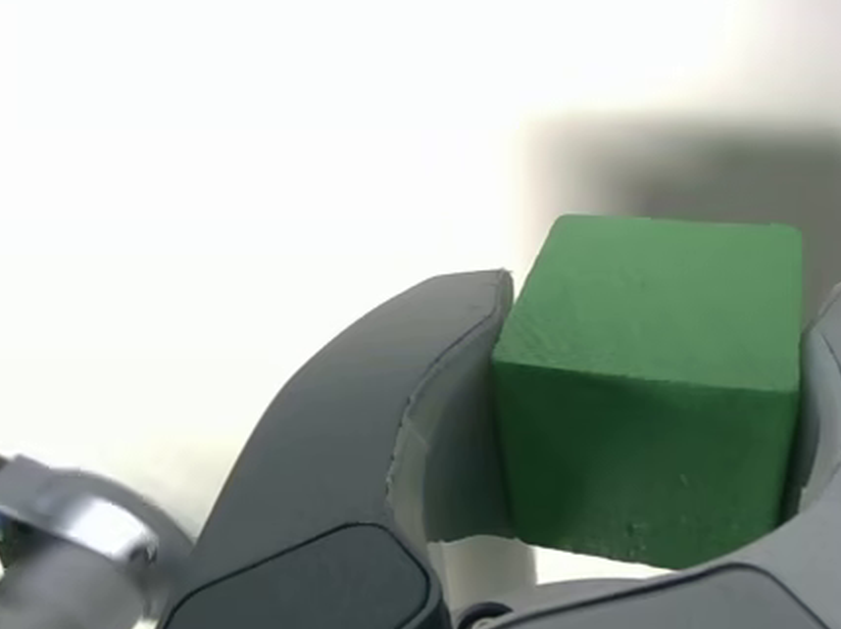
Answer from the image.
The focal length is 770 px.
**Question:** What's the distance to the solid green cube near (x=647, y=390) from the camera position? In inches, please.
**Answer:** 3.8 inches

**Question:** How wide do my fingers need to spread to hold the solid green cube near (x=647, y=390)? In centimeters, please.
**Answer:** 3.9 centimeters

